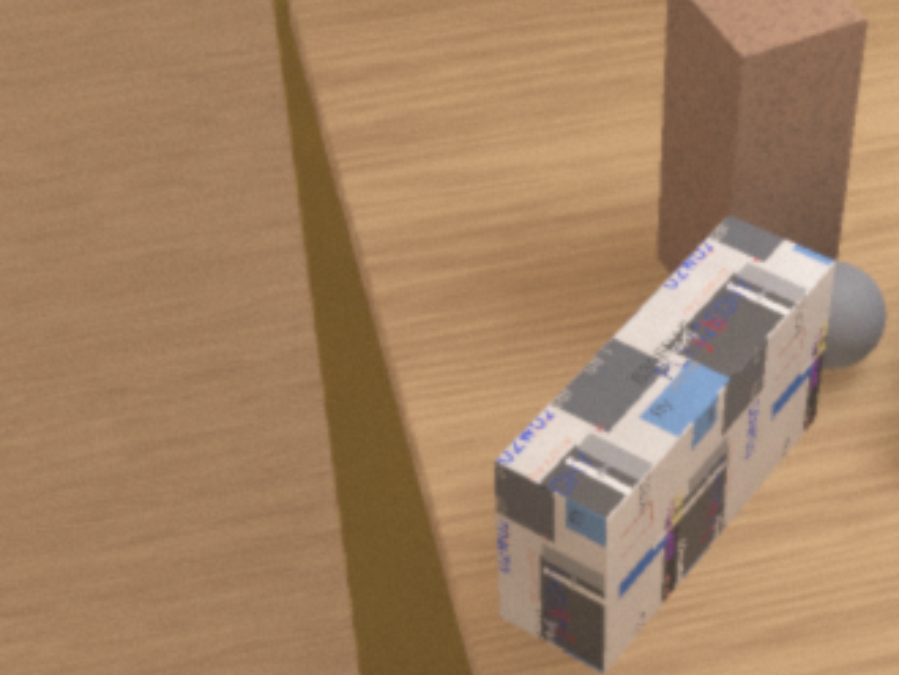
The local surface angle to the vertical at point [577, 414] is 90°.
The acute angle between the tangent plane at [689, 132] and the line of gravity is 0°.
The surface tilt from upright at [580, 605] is 0°.
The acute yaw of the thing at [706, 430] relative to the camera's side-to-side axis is 53°.
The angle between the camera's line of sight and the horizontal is 45°.
